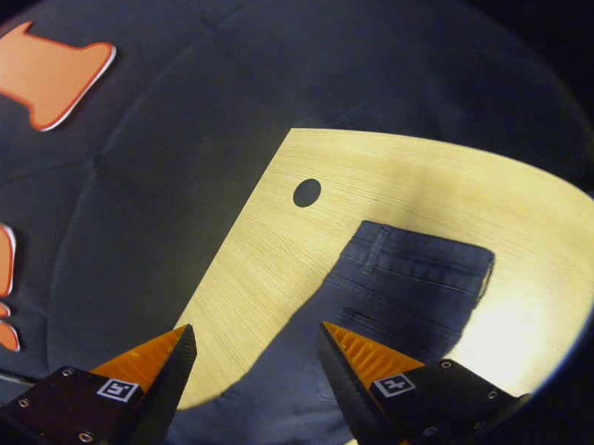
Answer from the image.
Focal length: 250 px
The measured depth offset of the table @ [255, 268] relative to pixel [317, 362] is 154 mm.
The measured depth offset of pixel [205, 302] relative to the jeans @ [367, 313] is 202 mm.
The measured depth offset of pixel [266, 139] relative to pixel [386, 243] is 205 mm.
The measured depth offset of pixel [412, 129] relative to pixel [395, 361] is 445 mm.
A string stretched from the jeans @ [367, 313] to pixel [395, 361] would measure 168 mm.
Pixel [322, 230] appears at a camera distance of 354 mm.
